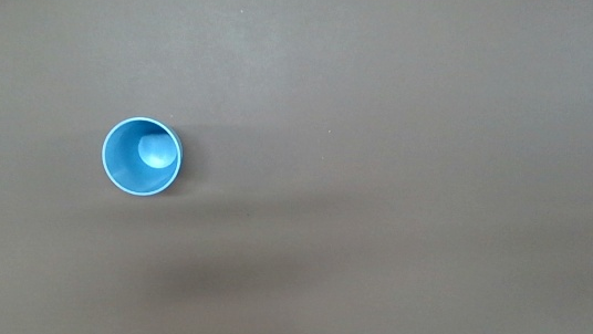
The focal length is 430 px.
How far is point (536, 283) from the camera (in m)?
0.601
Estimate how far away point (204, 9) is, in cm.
49.5
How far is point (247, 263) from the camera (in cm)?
57.8
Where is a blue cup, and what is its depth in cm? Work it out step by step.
Pixel: (142, 152)
Endpoints: (103, 143), (179, 169)
Apparent size = sqrt((179 - 103)^2 + (169 - 143)^2) = 80 px
Real size ≈ 9.4 cm
Distance from the camera = focal length * real size / apparent size = 430 * 9.4 / 80 = 50.5 cm
